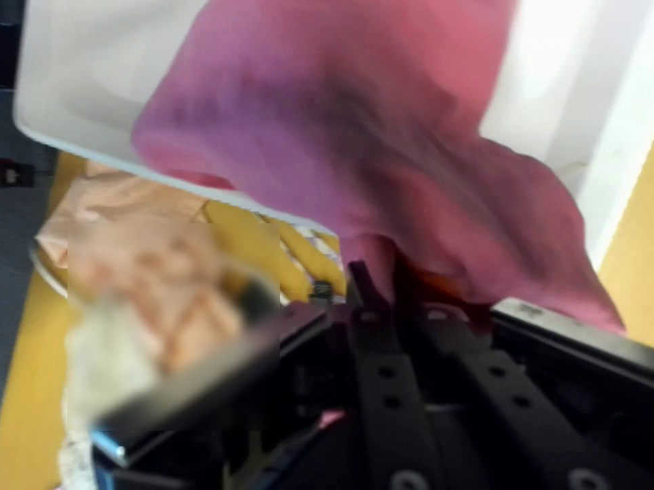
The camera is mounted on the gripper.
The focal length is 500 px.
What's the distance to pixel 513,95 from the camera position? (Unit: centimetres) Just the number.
26.0
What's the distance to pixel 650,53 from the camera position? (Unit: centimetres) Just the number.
24.0
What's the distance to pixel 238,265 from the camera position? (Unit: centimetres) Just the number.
45.5
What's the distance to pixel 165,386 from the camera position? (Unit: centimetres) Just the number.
9.6
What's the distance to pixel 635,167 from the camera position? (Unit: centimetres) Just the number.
24.7
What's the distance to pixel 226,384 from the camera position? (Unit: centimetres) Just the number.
9.8
